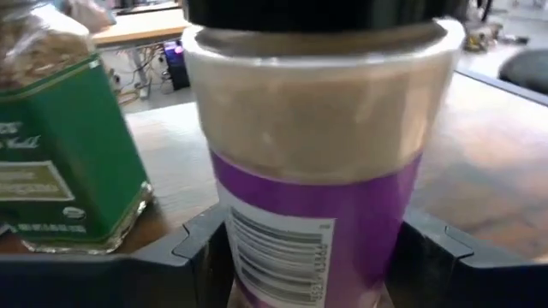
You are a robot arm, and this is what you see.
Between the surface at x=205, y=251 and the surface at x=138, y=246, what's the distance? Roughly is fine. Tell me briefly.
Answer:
roughly 6 cm
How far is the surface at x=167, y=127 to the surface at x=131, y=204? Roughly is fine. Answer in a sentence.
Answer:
My estimate is 9 cm.
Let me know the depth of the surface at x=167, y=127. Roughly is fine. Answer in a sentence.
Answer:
It's 20 cm away.
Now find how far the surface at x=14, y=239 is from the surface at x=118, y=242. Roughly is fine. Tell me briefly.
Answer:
Roughly 5 cm in a straight line.
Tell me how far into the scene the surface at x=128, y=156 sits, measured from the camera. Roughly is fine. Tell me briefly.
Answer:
Roughly 12 cm.
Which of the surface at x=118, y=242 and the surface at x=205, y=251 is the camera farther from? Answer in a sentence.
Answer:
I think the surface at x=118, y=242.
